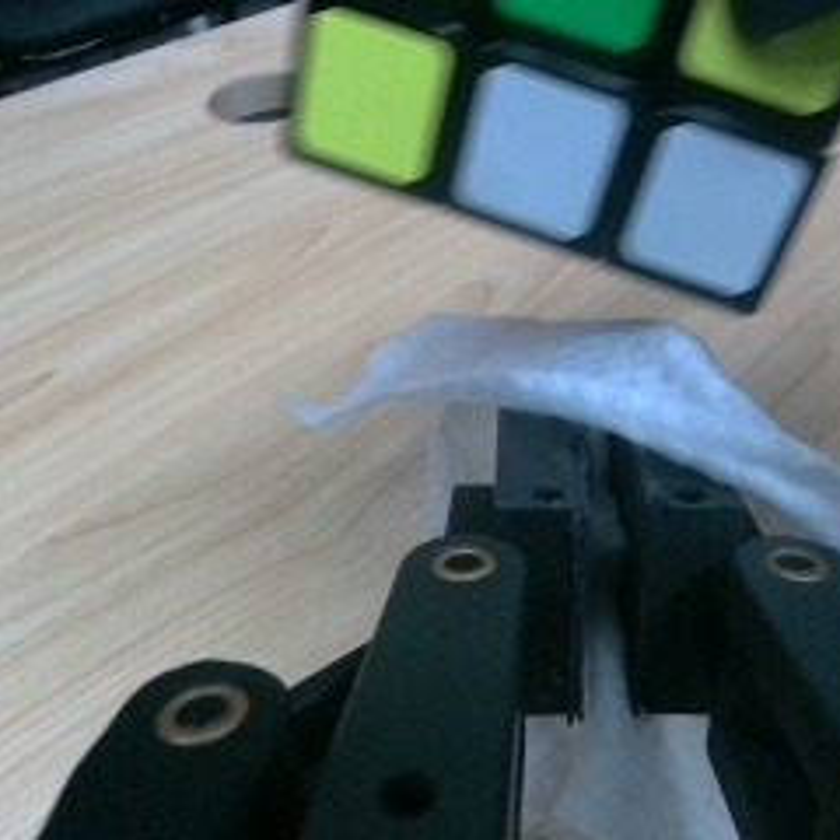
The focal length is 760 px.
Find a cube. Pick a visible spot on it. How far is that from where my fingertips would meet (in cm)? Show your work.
Where the fingertips would meet: at (579, 471), depth ≈ 11.4 cm
Cube: at (568, 134), depth ≈ 7.6 cm
Forward = object depth − fingertip depth = 7.6 − 11.4 = -3.8 cm
Right of the fingertips ≈ -0.4 cm
Down from the fingertips ≈ -3.6 cm
Straight-line distance = √(forward² + right² + down²) = √((-3.8)² + (-0.4)² + (-3.6)²) = 5.2 cm
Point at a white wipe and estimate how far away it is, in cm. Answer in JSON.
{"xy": [614, 397], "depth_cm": 9.9}
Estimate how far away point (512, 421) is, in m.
0.10
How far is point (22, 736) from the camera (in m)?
0.15
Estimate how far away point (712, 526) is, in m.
0.08
